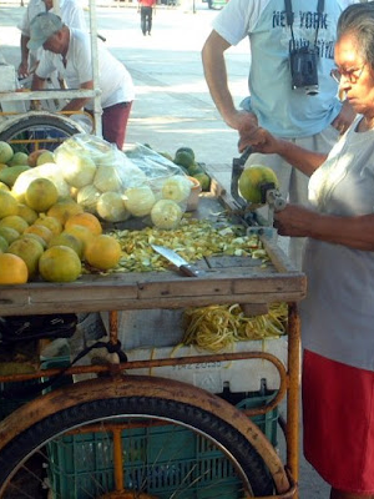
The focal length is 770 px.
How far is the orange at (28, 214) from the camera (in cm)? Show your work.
Opposite edges: (18, 205), (36, 220)
Actual size ≈ 6.7 cm
Size in the image = √((36 − 18)² + (220 − 205)²) = 23 px
Distance from the camera = focal length × actual size / size in the image = 770 × 6.7 / 23 = 224.3 cm
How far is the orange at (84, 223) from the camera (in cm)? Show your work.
Opposite edges: (65, 223), (102, 229)
Actual size ≈ 10.7 cm
Size in the image = √((102 − 65)² + (229 − 223)²) = 37 px
Distance from the camera = focal length × actual size / size in the image = 770 × 10.7 / 37 = 222.7 cm
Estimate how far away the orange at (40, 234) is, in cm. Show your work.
Opposite edges: (27, 227), (49, 240)
Actual size ≈ 7.0 cm
Size in the image = √((49 − 27)² + (240 − 227)²) = 26 px
Distance from the camera = focal length × actual size / size in the image = 770 × 7.0 / 26 = 207.3 cm
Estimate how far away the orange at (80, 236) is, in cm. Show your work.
Opposite edges: (66, 227), (89, 242)
Actual size ≈ 7.3 cm
Size in the image = √((89 − 66)² + (242 − 227)²) = 27 px
Distance from the camera = focal length × actual size / size in the image = 770 × 7.3 / 27 = 208.2 cm
